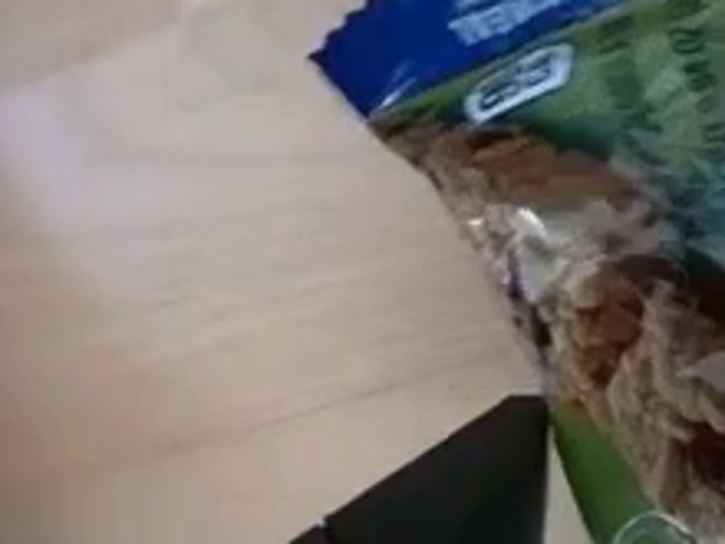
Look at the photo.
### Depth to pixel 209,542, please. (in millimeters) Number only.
125

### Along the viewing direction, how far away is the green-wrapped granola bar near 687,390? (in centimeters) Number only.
8.2

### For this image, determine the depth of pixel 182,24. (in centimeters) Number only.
11.6

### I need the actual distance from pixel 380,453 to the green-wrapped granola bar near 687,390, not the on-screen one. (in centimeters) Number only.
4.3

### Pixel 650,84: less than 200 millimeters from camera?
Yes

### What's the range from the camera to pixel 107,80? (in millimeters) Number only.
120

